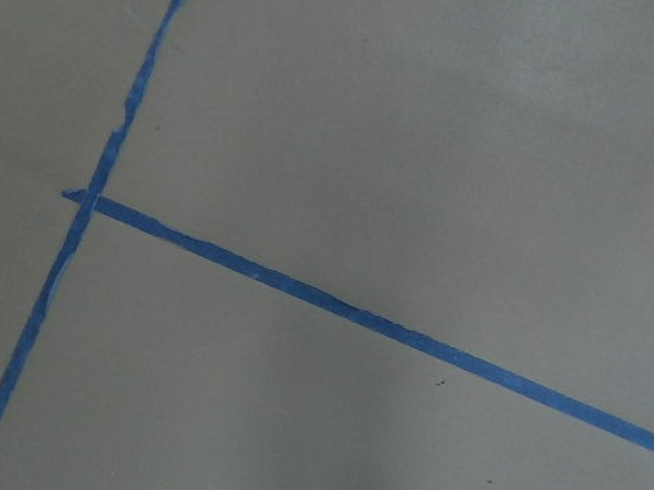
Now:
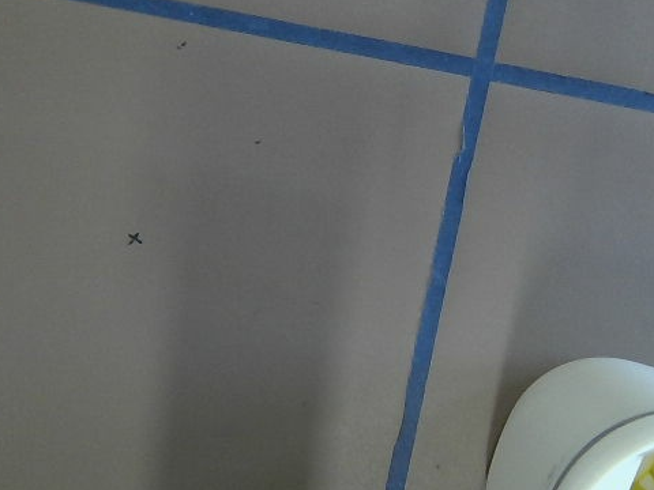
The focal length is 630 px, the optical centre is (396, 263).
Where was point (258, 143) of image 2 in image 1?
[490, 483]
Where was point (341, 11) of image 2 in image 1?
[587, 385]
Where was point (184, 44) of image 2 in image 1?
[444, 382]
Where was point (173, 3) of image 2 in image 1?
[442, 345]
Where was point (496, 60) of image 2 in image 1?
out of view
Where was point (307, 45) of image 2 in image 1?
[551, 408]
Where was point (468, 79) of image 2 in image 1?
out of view
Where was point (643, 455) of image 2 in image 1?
out of view
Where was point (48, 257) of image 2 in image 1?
out of view
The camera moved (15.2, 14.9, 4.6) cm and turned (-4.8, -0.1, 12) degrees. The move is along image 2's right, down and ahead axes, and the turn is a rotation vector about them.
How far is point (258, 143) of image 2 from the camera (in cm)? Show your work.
In image 1: (490, 483)
Lens distortion: small
Without the rotation = (490, 483) rotated by (4.8, 0.1, -12) degrees = (526, 402)
Disparity in x = 526 - 258 = 268 px
Pixels from centre = 526 - 396 = 130 px
Depth = (focal length * move right - pixels from centre * move ahead) / disparity = (630 * 15.2 - 130 * 4.6) / 268 = (9576 - 598) / 268 = 8978 / 268 = 33.5 cm
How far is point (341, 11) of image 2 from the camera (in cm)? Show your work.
In image 1: (587, 385)
Lens distortion: small
Without the rotation = (587, 385) rotated by (4.8, 0.1, -12) degrees = (602, 290)
Disparity in y = 290 - 11 = 279 px
Pixels from centre = 290 - 263 = 27 px
Depth = (focal length * move down - pixels from centre * move ahead) / disparity = (630 * 14.9 - 27 * 4.6) / 279 = (9387 - 124.2) / 279 = 9262.8 / 279 = 33.2 cm
